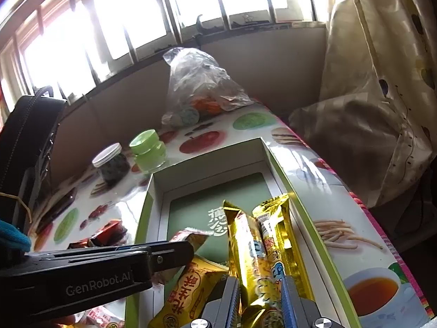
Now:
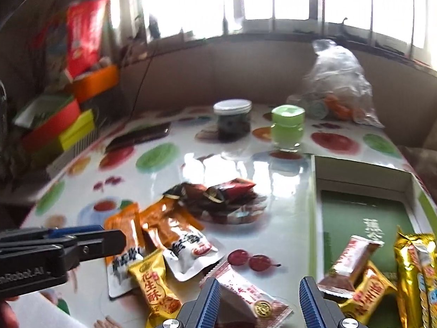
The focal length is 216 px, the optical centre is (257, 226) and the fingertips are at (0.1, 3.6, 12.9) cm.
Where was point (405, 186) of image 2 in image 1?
[262, 153]
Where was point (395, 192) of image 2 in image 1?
[253, 165]
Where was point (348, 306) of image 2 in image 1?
[165, 310]
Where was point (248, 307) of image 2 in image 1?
out of view
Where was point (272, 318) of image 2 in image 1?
out of view
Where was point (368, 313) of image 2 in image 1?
[186, 309]
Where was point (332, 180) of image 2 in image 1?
[182, 185]
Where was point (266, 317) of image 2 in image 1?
out of view
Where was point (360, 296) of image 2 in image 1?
[173, 295]
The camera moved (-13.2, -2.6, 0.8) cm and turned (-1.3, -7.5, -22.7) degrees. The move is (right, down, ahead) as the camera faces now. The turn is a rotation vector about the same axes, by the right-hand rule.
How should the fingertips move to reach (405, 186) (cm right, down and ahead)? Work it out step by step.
Match in image 1: (262, 153)
Lens distortion: too large to triangulate
Depth by eye ≈ 24.6 cm
Right of the camera ≈ 20.6 cm
Down from the camera ≈ -5.6 cm
Offset = (right, down, depth) - fingertips = (20.6, -5.6, 24.6) - (0.1, 3.6, 12.9) = (20.5, -9.2, 11.7) cm
Between the fingers? no
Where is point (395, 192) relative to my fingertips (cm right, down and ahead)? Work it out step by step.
Match in image 1: (253, 165)
Lens distortion: too large to triangulate
Depth by eye ≈ 25.1 cm
Right of the camera ≈ 19.0 cm
Down from the camera ≈ -4.7 cm
Offset = (right, down, depth) - fingertips = (19.0, -4.7, 25.1) - (0.1, 3.6, 12.9) = (18.9, -8.3, 12.2) cm
Between the fingers? no
